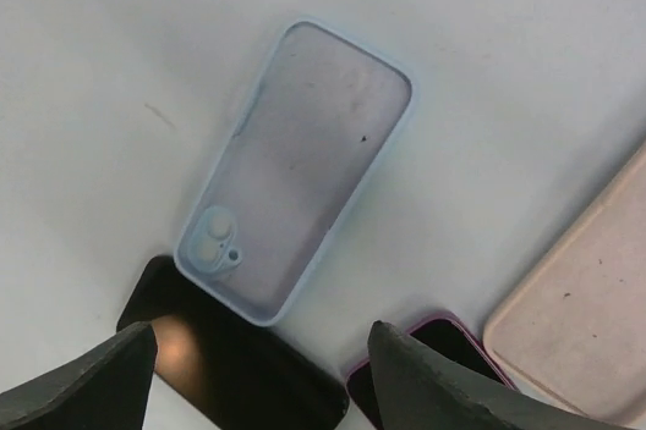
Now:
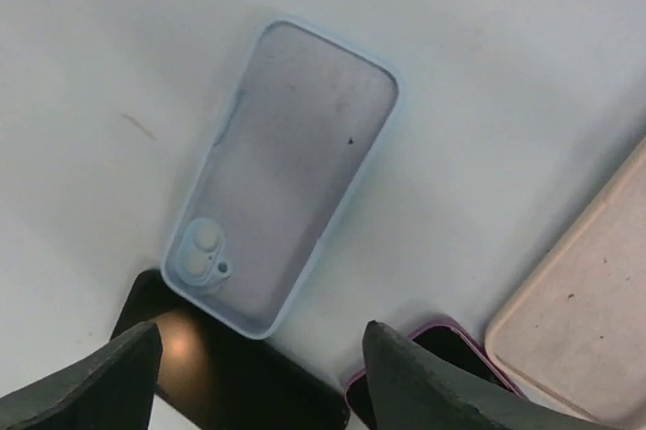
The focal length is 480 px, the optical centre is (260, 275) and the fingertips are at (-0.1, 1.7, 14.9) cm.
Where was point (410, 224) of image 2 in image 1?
[416, 220]
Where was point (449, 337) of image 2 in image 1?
[450, 331]
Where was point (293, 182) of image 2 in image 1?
[306, 175]
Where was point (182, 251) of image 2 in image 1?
[195, 238]
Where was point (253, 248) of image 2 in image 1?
[264, 238]
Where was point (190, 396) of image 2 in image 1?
[192, 381]
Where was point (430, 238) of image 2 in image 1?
[434, 235]
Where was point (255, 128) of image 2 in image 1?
[273, 122]
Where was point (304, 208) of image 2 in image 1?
[316, 201]
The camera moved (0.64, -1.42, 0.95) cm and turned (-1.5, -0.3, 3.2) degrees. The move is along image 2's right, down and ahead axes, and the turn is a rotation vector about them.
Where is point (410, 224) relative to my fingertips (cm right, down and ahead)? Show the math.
Same point in image 1: (416, 220)
Lens distortion: small
Without the rotation = (416, 220) rotated by (1.5, 0.3, -3.2) degrees = (416, 198)
Disparity in y = 198 − 224 = -26 px
Pixels from centre = 198 − 275 = -77 px
Depth = (focal length × move down − pixels from centre × move ahead) ÷ disparity = (480 × (-1.42) − (-77) × 0.95) ÷ (-26) = (-681.6 − (-73.15)) ÷ (-26) = -608.45 ÷ (-26) = 23.4 cm
Right of the camera = (x − centre x) × depth ÷ focal length = (410 − 260) × 23.4 ÷ 480 = 7.3 cm
Down from the camera = (y − centre y) × depth ÷ focal length = (224 − 275) × 23.4 ÷ 480 = -2.5 cm
Offset = (right, down, depth) − fingertips = (7.3, -2.5, 23.4) − (-0.1, 1.7, 14.9) = (7.4, -4.2, 8.5) cm
Between the fingers? no
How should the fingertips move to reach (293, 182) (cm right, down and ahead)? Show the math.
Same point in image 1: (306, 175)
Lens distortion: small
Without the rotation = (306, 175) rotated by (1.5, 0.3, -3.2) degrees = (303, 159)
Disparity in y = 159 − 182 = -23 px
Pixels from centre = 159 − 275 = -116 px
Depth = (focal length × move down − pixels from centre × move ahead) ÷ disparity = (480 × (-1.42) − (-116) × 0.95) ÷ (-23) = (-681.6 − (-110.2)) ÷ (-23) = -571.4 ÷ (-23) = 24.8 cm
Right of the camera = (x − centre x) × depth ÷ focal length = (293 − 260) × 24.8 ÷ 480 = 1.7 cm
Down from the camera = (y − centre y) × depth ÷ focal length = (182 − 275) × 24.8 ÷ 480 = -4.8 cm
Offset = (right, down, depth) − fingertips = (1.7, -4.8, 24.8) − (-0.1, 1.7, 14.9) = (1.8, -6.5, 9.9) cm
Between the fingers? no
